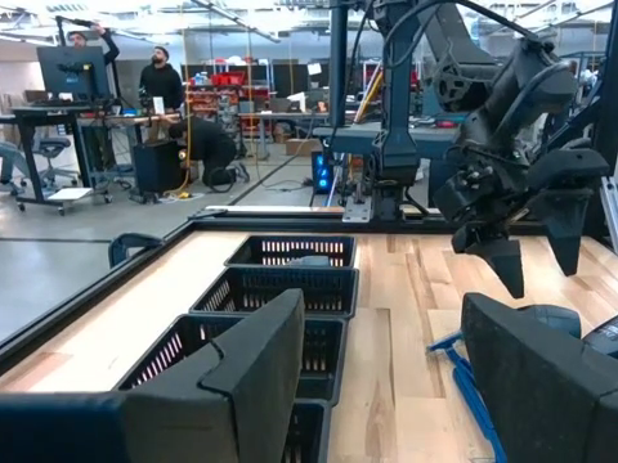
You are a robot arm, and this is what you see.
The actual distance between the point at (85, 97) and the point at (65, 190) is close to 0.87 metres.
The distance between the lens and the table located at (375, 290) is 0.57 metres.
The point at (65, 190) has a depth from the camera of 3.72 metres.
